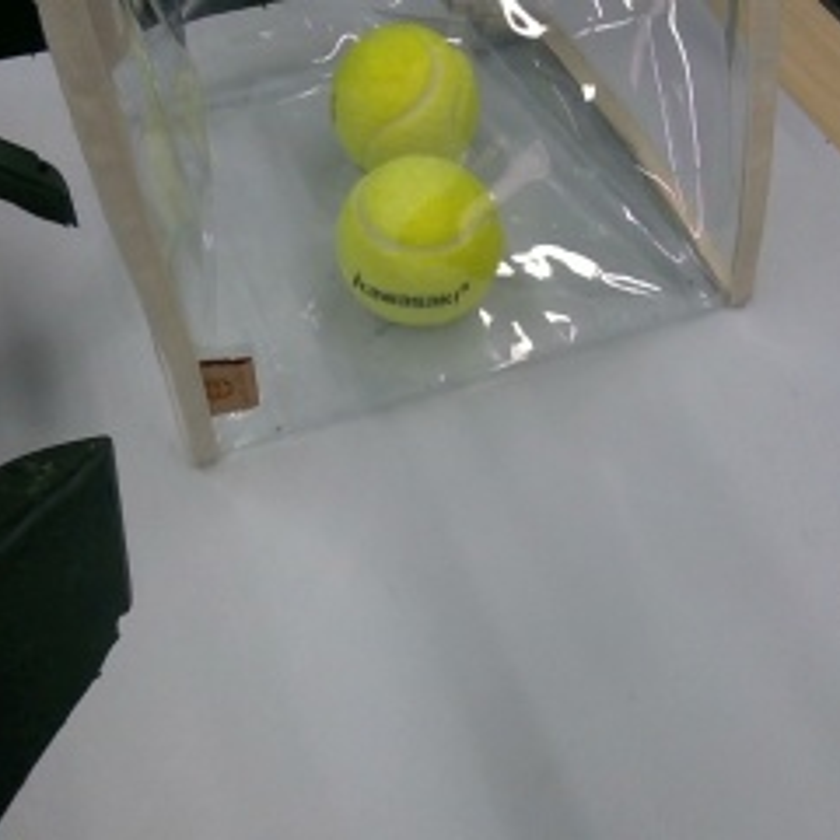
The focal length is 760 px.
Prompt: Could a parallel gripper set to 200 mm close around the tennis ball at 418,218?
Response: Yes.

